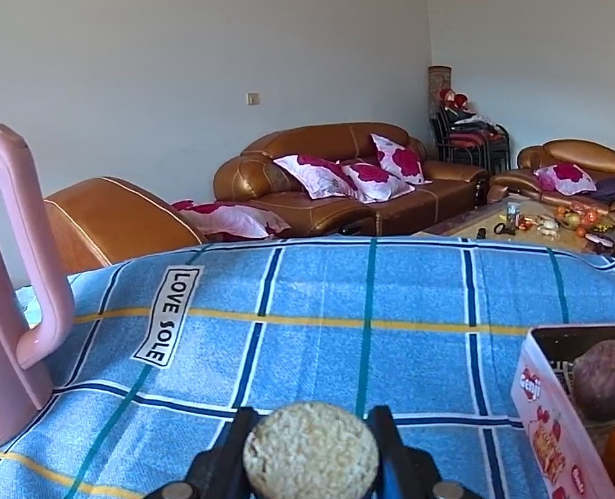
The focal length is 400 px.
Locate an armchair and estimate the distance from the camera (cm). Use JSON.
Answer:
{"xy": [583, 155], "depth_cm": 291.0}

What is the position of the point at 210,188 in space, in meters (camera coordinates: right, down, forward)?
(-0.631, -0.413, 2.509)

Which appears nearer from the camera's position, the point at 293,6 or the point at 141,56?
the point at 141,56

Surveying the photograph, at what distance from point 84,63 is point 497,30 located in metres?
3.89

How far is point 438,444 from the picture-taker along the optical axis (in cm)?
18.8

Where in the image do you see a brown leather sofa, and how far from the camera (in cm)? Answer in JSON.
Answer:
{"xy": [332, 143], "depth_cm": 279.4}

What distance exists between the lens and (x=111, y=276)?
0.35 m

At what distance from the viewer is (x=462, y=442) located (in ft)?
0.61

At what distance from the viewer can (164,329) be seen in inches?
11.57

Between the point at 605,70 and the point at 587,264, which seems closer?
the point at 587,264

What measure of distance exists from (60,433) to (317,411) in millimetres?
222

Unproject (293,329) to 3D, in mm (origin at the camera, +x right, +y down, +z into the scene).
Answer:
(-10, 57, 279)

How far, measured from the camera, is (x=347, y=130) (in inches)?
116.24

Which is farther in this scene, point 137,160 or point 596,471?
point 137,160

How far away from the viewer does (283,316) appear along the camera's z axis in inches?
11.34

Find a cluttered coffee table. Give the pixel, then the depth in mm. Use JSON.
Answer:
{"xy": [523, 220], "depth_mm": 1663}

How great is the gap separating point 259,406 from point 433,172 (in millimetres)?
3274

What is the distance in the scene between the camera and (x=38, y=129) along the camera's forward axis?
168.3cm

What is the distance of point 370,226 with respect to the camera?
211.1cm

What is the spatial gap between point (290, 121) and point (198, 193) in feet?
3.01
